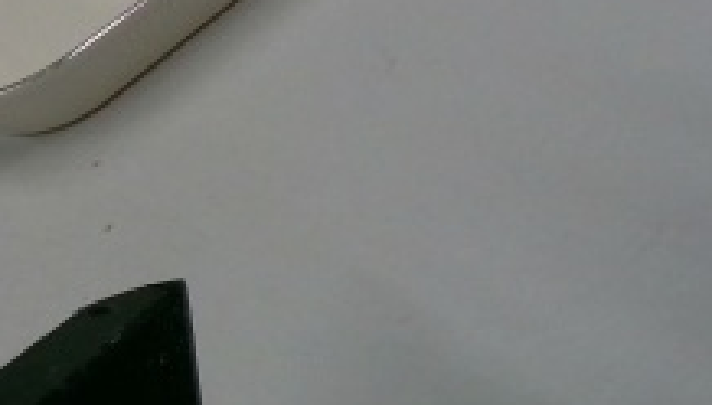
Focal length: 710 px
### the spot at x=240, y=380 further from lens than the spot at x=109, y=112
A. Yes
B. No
B

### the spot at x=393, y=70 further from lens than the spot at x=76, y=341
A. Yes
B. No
A

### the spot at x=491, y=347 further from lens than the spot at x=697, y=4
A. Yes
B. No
B

